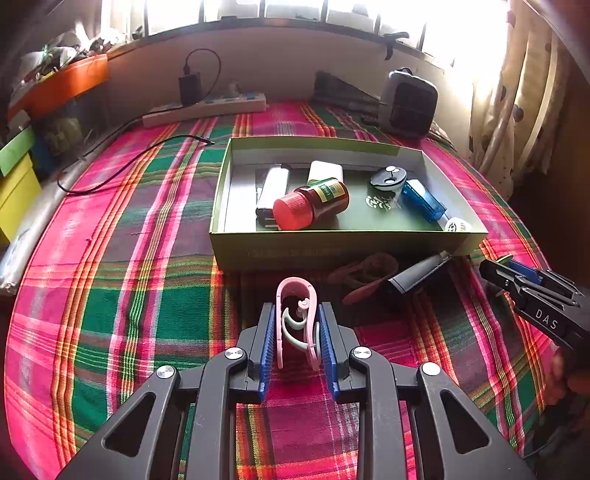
**Question:** Ignore everything else; how wide is the red-capped bottle @ column 318, row 200? I need it in centimeters.
**Answer:** roughly 2.8 cm

**Question:** I'm trying to figure out if the pink U-shaped clip @ column 294, row 285 or the red-capped bottle @ column 318, row 200 is closer to the camera. Which?
**Answer:** the pink U-shaped clip

